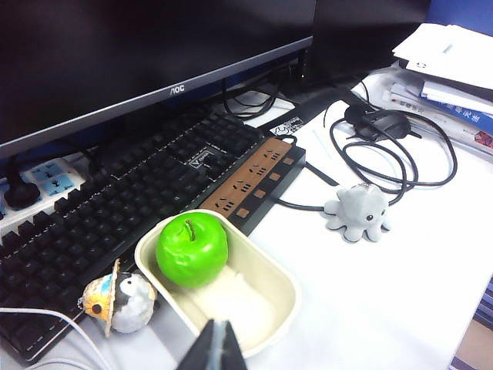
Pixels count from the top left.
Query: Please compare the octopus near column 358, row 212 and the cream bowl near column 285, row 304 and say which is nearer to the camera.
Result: Of the octopus near column 358, row 212 and the cream bowl near column 285, row 304, the lower depth value goes to the cream bowl.
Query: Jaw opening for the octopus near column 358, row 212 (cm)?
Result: The octopus near column 358, row 212 is approximately 8.4cm in width.
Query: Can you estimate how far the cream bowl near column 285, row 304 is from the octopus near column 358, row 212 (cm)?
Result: The distance separating the octopus near column 358, row 212 and the cream bowl near column 285, row 304 is roughly 16.3cm.
